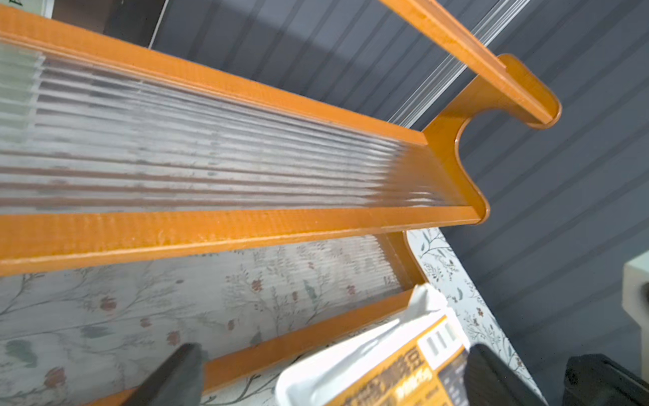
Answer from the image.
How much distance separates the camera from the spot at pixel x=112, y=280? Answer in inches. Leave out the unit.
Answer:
11.4
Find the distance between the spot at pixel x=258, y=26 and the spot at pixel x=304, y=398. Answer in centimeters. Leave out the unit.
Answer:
51.0
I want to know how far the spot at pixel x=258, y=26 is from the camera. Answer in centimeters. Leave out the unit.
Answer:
50.8
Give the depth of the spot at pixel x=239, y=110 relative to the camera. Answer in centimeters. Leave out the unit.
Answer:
25.8
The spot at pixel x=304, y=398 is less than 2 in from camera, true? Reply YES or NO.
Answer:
NO
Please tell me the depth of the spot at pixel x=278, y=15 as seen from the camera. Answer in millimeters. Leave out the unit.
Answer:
505
